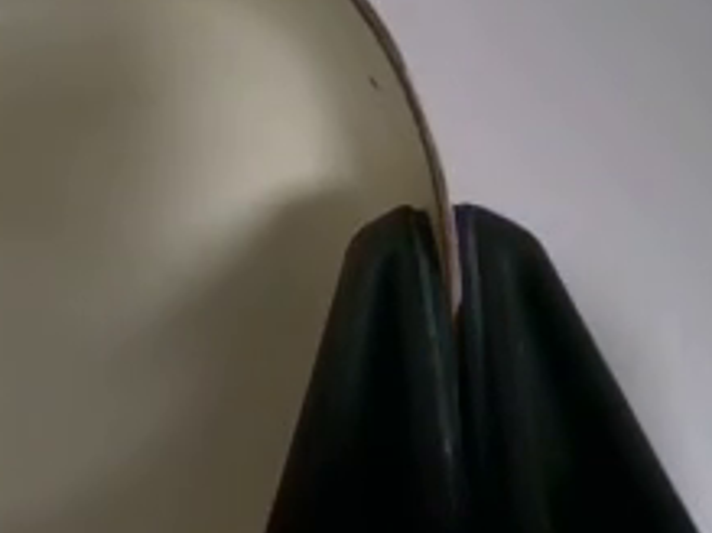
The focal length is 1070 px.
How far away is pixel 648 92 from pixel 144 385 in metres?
0.083

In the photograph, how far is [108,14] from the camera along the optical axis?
15.7 centimetres

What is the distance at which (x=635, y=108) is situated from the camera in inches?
6.03

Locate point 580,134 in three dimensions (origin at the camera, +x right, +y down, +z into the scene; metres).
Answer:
(0.032, -0.019, 0.153)

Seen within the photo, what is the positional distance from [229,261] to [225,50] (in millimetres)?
30

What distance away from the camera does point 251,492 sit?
146 mm

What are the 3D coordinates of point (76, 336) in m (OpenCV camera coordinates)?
(-0.040, 0.010, 0.154)

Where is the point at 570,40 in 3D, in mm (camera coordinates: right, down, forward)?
(31, -33, 157)

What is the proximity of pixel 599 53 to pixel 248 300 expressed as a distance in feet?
0.204

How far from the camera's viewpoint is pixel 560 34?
15.8 centimetres

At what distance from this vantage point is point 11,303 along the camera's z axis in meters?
0.156

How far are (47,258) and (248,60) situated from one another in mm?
41

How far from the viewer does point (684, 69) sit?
0.153 metres

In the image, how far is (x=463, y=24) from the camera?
160mm

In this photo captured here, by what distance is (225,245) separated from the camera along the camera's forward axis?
151 mm

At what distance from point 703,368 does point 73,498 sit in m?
0.088

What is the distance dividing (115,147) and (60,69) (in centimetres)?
1.5

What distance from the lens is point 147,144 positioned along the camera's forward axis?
0.155 meters
